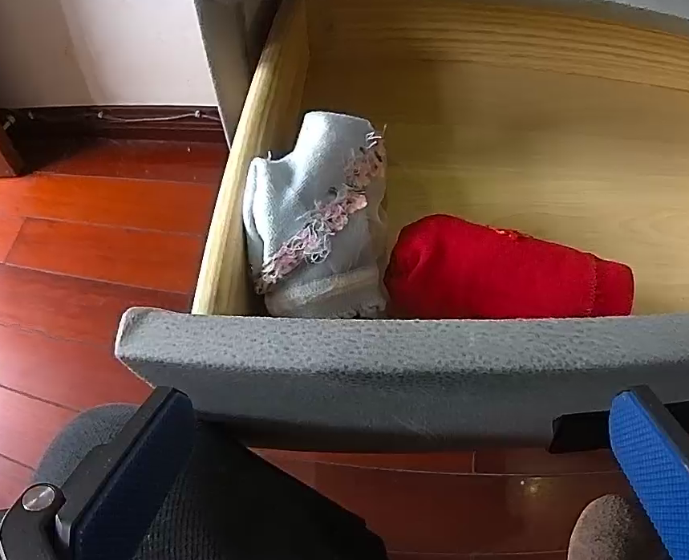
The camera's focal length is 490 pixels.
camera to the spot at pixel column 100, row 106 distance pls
34.9 inches
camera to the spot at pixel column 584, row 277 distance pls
8.9 inches
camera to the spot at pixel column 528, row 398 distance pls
6.3 inches
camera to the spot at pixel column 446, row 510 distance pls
23.2 inches
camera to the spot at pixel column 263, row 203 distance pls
8.2 inches
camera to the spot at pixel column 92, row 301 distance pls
29.8 inches
